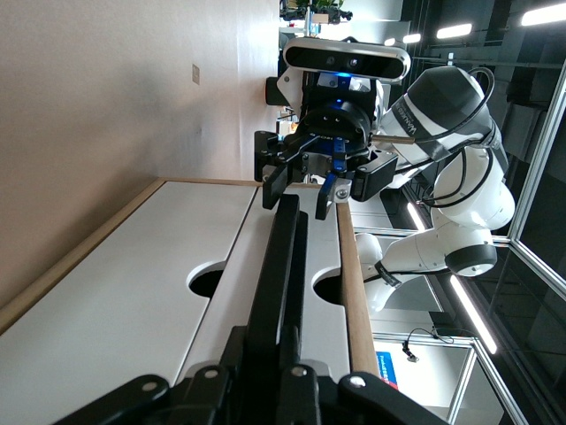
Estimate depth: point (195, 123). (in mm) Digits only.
500
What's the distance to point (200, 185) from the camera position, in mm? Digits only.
370
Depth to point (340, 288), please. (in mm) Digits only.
228
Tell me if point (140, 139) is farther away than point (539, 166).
No.
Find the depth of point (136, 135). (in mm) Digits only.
333
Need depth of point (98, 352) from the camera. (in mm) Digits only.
172
